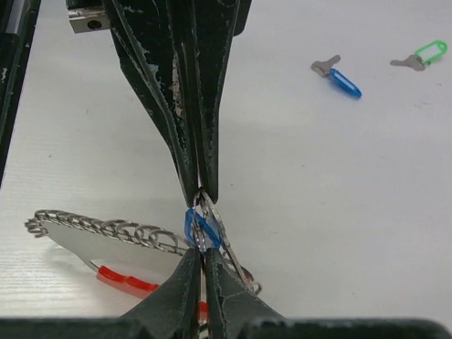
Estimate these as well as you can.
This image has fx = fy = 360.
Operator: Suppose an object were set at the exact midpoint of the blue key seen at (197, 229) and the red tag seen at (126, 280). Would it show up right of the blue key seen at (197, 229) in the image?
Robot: no
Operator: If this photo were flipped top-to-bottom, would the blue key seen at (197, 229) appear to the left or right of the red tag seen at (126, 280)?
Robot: right
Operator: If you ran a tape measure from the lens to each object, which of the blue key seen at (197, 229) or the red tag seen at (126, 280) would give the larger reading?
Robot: the red tag
